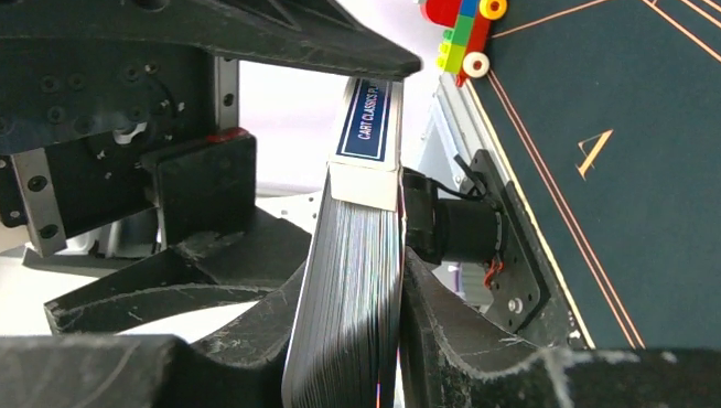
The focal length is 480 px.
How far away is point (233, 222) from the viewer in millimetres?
228

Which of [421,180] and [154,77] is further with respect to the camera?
[421,180]

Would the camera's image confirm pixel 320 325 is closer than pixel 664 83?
Yes

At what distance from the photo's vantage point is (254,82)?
2.189ft

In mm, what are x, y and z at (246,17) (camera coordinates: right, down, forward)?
(-33, -54, 137)

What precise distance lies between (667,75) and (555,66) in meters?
0.13

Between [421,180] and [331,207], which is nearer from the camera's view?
[331,207]

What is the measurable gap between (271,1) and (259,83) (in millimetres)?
539

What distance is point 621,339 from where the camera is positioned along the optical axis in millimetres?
315

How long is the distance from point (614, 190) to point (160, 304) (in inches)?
11.72

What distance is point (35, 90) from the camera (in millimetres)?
142

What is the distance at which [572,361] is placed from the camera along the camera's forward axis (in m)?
0.03

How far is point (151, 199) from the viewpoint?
0.20 metres

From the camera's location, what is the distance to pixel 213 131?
0.21m

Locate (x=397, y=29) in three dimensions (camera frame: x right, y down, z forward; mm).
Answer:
(49, -231, 627)

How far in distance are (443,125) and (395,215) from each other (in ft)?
1.86

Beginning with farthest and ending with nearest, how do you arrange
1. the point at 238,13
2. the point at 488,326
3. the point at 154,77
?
1. the point at 154,77
2. the point at 238,13
3. the point at 488,326

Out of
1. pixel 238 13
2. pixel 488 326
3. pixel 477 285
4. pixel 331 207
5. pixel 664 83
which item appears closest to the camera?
pixel 488 326

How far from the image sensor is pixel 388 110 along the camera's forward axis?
14.0cm

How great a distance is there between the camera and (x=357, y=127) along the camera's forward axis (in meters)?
0.13

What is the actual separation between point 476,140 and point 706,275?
0.33m

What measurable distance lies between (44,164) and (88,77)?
0.112ft

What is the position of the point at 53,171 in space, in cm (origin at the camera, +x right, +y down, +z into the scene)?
(-10.7, -1.1, 16.7)
